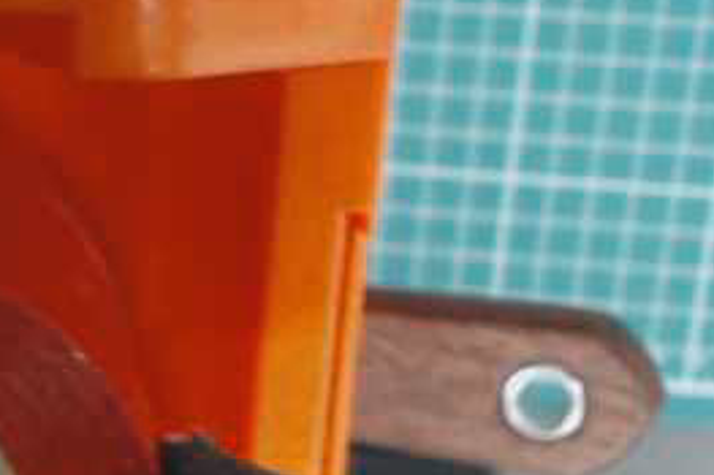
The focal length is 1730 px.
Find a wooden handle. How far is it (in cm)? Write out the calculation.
Location: (449, 362)
Endpoints: (499, 464), (519, 302)
Size in pixels = sqrt((519 - 499)^2 + (464 - 302)^2) = 163 px
True size: about 2.6 cm
Depth = focal length * true size / size in pixels = 1730 * 2.6 / 163 = 27.6 cm
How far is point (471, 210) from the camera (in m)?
0.444
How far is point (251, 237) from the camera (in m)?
0.198
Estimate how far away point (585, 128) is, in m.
0.435
